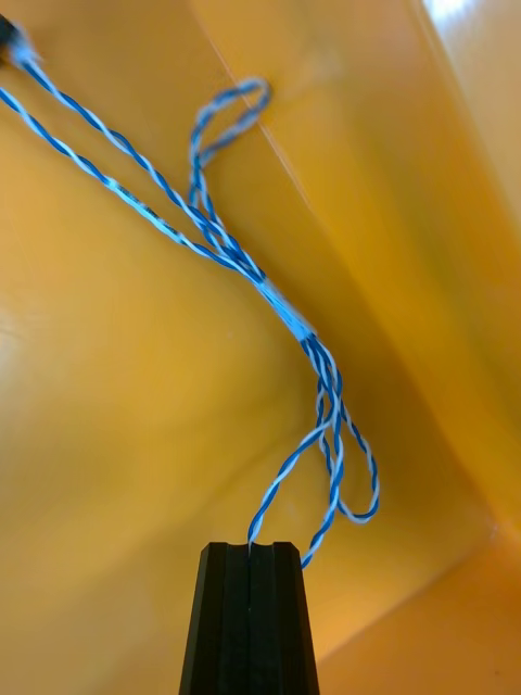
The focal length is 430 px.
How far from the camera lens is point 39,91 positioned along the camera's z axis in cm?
10.6

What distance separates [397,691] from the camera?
0.442ft

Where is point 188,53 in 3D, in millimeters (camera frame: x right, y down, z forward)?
(-16, -76, 110)

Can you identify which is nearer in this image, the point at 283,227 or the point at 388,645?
the point at 283,227

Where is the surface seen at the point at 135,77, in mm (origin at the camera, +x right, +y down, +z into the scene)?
(-30, -69, 109)

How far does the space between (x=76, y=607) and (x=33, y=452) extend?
0.177 feet

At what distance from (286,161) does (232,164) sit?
0.015 meters

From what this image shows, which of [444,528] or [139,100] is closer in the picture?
[139,100]

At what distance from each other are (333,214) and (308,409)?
5.9 cm

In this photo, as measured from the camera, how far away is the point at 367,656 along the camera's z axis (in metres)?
0.148

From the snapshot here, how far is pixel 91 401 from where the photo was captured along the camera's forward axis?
122 millimetres

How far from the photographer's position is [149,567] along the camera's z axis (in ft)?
0.444

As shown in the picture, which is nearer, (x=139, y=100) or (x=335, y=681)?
(x=139, y=100)

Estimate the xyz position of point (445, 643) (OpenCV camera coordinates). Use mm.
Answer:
(64, 97, 138)

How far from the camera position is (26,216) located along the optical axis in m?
0.110

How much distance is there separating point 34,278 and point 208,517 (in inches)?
3.45

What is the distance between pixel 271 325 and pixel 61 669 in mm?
130

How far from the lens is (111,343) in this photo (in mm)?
120

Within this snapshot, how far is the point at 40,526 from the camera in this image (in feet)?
0.415

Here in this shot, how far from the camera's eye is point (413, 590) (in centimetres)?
15.5

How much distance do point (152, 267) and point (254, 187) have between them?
0.036 m
